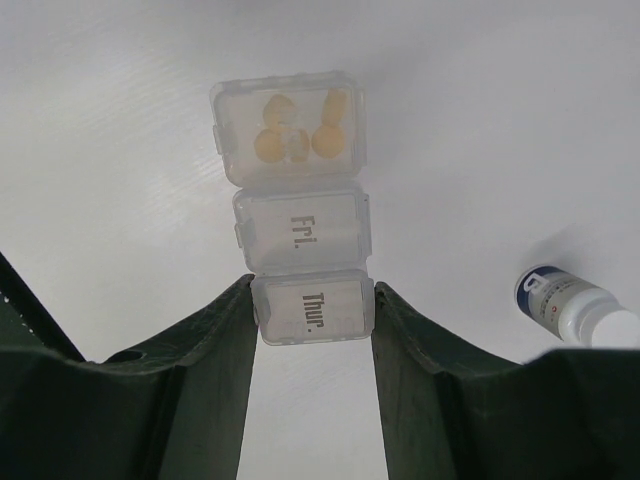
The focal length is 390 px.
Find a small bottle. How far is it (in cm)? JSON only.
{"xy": [574, 309], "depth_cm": 28.7}
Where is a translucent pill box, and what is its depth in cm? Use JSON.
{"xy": [312, 307], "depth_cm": 12.6}
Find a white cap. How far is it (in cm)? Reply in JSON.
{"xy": [610, 327], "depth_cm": 27.0}
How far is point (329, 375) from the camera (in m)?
0.35
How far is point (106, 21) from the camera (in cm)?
26.8
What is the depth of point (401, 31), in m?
0.29
